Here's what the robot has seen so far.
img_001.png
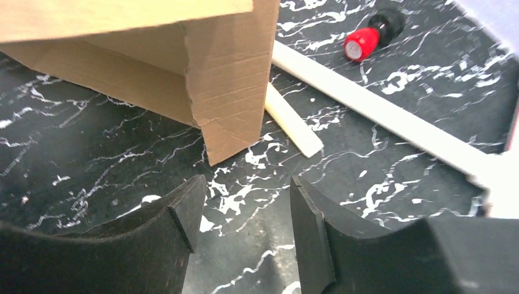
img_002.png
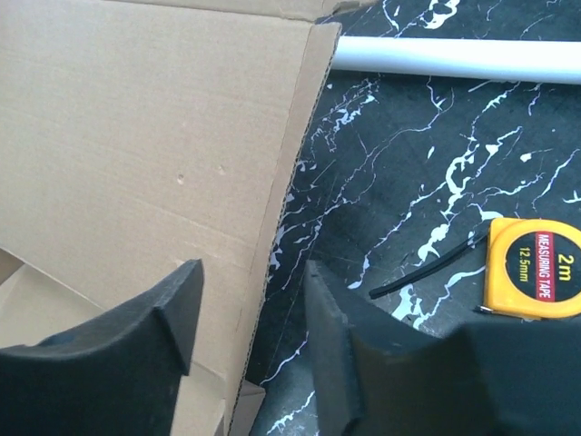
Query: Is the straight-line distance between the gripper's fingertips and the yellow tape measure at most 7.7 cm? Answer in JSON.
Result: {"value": false}
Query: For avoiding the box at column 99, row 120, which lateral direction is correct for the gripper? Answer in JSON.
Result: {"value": "right"}
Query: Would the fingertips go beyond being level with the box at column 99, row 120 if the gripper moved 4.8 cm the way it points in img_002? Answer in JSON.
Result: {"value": false}
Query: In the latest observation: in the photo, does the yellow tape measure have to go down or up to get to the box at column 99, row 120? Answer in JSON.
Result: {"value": "up"}
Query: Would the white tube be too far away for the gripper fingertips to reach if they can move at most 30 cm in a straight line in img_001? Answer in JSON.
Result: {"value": false}
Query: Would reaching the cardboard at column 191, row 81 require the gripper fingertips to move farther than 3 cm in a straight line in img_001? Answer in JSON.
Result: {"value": true}
